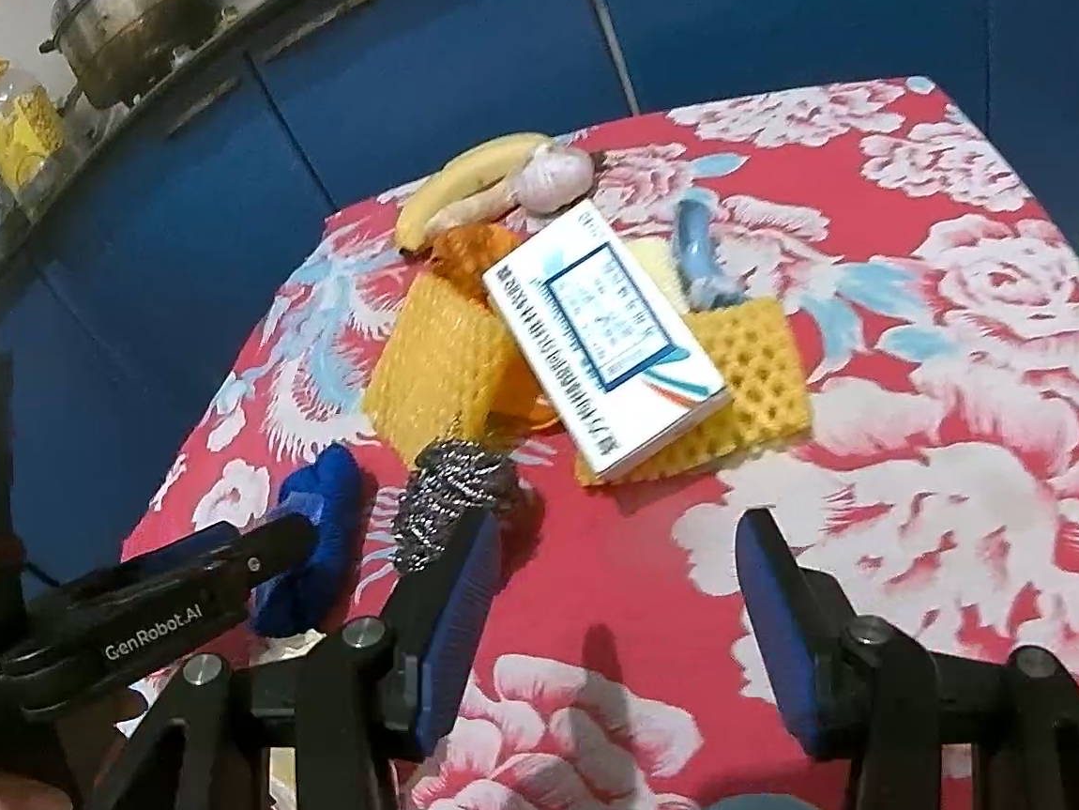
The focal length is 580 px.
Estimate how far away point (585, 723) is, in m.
0.152
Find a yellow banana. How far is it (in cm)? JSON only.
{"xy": [487, 164], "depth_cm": 40.8}
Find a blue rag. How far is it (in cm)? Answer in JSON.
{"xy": [289, 604], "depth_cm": 19.0}
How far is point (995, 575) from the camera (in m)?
0.143
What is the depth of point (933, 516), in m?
0.164
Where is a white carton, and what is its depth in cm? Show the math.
Pixel: (613, 355)
Edge pixels: (539, 381), (663, 296)
Span in pixels = sqrt((663 - 539)^2 + (381 - 296)^2) = 150 px
True span: about 5.0 cm
Depth = focal length * true span / span in pixels = 580 * 5.0 / 150 = 19.3 cm
